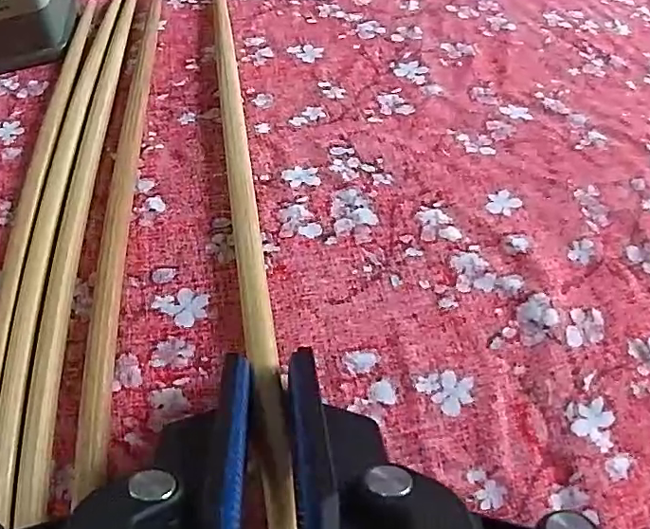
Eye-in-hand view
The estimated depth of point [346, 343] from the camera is 14 centimeters.
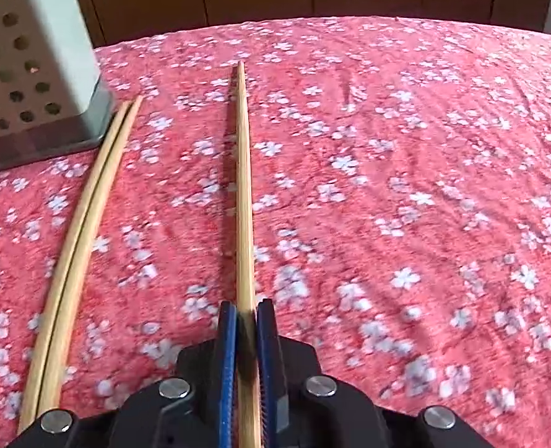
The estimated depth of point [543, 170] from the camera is 17 centimeters.
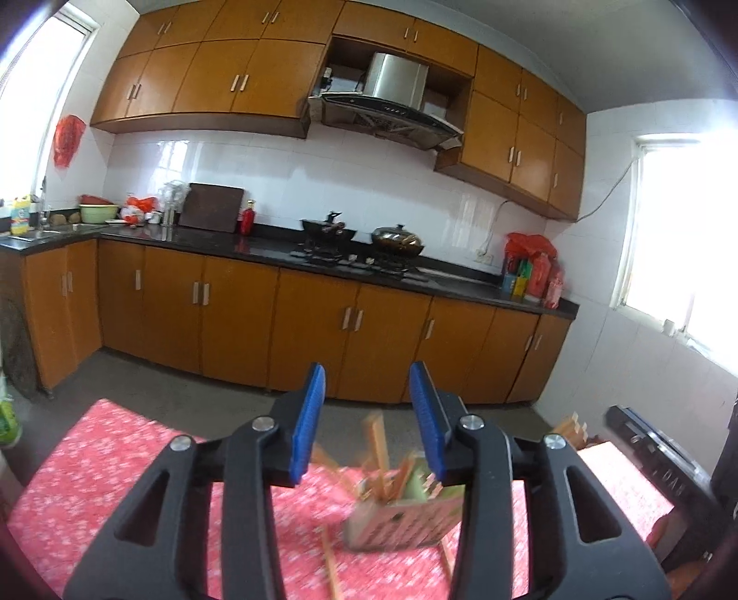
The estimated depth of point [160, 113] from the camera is 104 centimeters.
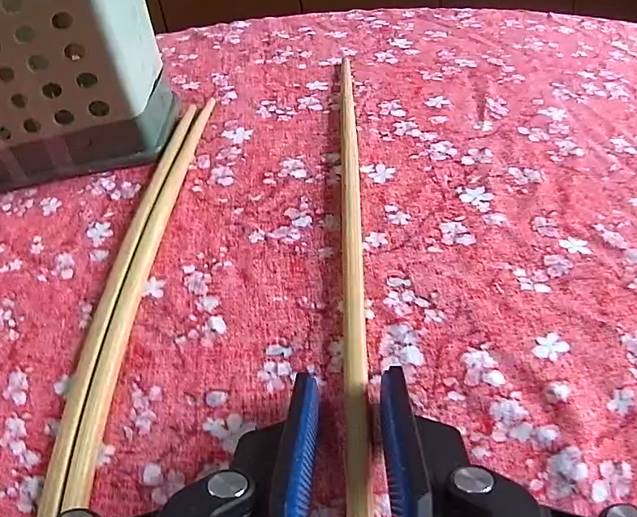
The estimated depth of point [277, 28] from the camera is 29 centimeters.
